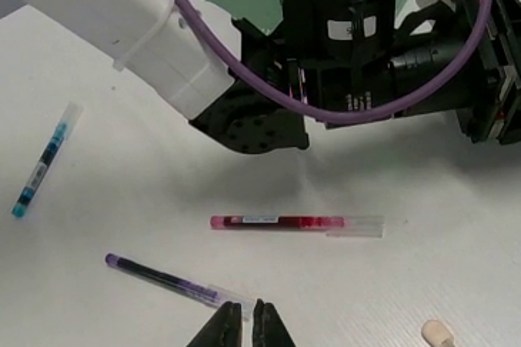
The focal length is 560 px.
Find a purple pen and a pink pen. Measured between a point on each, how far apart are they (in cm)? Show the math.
Purple pen: pixel (190, 289), depth ~ 43.6 cm
Pink pen: pixel (371, 224), depth ~ 43.5 cm
Offset across the image ~ 14.9 cm
Depth offset = 43.6 - 43.5 = 0.1 cm
Total distance = sqrt(offset across the image**2 + depth offset**2) = sqrt(14.9**2 + 0.1**2) = 14.9 cm
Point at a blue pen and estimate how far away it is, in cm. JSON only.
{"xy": [73, 110], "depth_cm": 59.6}
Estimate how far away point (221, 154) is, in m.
0.512
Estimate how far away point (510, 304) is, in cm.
37.9
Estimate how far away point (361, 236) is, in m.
0.433
